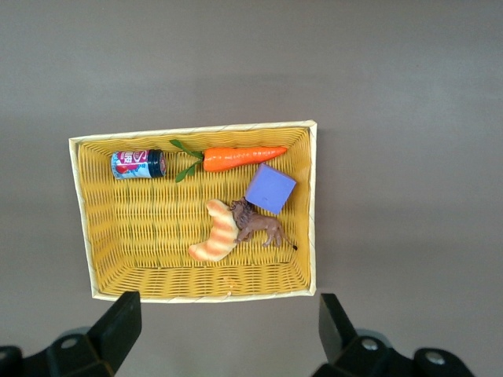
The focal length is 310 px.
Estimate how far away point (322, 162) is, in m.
0.540
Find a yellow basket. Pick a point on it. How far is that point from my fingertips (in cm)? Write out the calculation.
Where the fingertips would meet: at (233, 300), depth ≈ 16.4 cm
Yellow basket: at (142, 224), depth ≈ 55.9 cm
Ahead = object depth - fingertip depth = 55.9 - 16.4 = 39.5 cm
Right of the fingertips ≈ -19.3 cm
Down from the fingertips ≈ 0.4 cm
Distance = √(ahead² + right² + down²) = √(39.5² + (-19.3)² + 0.4²) = 44.0 cm
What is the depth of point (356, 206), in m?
0.553
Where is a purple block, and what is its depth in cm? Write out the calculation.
Location: (269, 188)
Opposite edges: (252, 180), (287, 198)
Apparent size = √((287 - 252)² + (198 - 180)²) = 39 px
Actual size ≈ 6.3 cm
Depth = focal length · actual size / apparent size = 310 · 6.3 / 39 = 50.1 cm
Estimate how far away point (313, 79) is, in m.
0.518
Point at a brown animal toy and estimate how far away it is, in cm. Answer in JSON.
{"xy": [250, 221], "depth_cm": 52.2}
